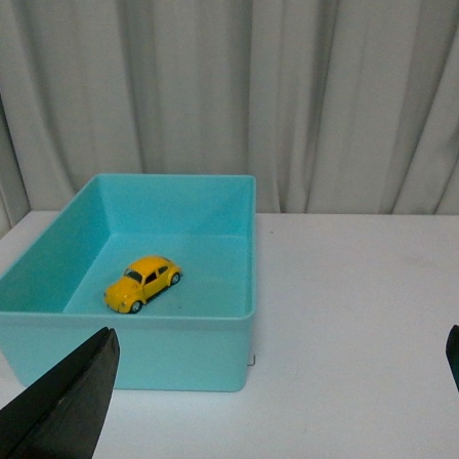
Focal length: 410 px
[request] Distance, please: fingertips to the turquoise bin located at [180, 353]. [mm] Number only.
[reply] 269
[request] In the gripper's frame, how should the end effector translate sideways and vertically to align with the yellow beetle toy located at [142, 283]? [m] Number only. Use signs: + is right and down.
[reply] (-0.120, 0.207)
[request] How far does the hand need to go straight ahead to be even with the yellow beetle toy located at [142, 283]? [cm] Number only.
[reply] 31.1
